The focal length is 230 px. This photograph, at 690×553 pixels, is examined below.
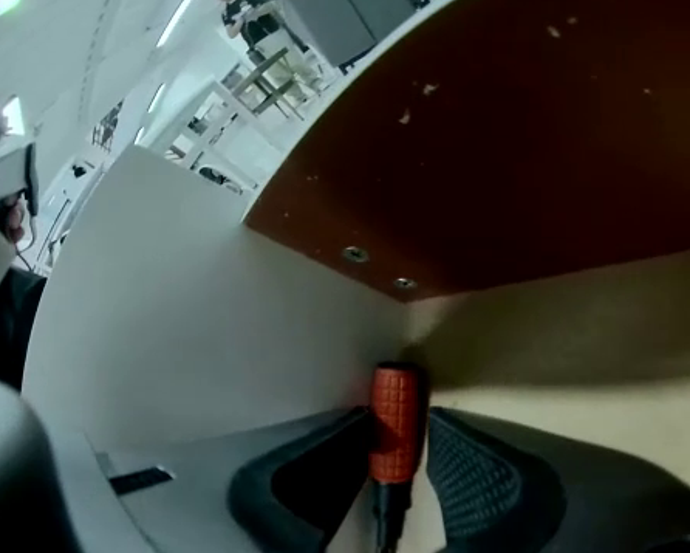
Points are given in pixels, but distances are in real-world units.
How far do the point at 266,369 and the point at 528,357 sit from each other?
0.10 m

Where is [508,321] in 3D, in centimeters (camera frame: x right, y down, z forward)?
(6.6, 1.8, 7.9)

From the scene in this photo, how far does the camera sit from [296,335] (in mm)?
95

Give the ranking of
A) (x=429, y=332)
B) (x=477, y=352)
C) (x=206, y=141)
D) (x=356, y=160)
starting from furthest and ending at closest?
1. (x=206, y=141)
2. (x=429, y=332)
3. (x=477, y=352)
4. (x=356, y=160)

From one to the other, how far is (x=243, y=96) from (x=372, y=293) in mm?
3096

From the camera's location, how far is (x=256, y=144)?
256.2 centimetres

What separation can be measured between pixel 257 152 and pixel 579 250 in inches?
115.23

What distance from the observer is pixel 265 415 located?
95mm

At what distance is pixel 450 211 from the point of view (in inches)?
2.33

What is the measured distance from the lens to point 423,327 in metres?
0.12

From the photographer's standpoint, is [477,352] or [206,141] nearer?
[477,352]

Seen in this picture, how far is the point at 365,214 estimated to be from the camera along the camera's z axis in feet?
0.23

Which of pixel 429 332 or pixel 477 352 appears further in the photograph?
pixel 429 332

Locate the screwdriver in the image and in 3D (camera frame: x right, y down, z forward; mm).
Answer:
[396,448], at (21, 81, 91)

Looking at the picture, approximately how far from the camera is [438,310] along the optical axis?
4.40 inches

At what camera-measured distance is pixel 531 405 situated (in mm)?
69

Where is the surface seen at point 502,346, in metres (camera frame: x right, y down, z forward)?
(0.063, 0.029, 0.078)

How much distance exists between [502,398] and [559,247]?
66 millimetres
